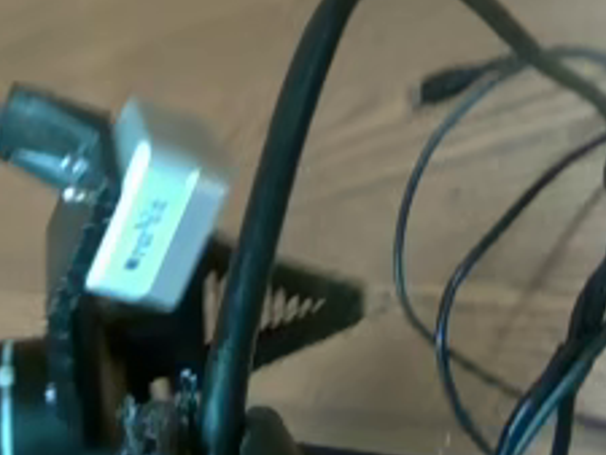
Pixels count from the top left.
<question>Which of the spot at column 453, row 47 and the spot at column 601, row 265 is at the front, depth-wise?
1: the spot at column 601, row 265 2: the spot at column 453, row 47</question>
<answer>1</answer>
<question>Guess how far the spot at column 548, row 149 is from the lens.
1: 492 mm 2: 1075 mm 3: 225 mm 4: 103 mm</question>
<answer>1</answer>
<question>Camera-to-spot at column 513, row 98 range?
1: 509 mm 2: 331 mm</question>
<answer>1</answer>
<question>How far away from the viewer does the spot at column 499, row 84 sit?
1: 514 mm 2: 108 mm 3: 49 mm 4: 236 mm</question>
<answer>1</answer>
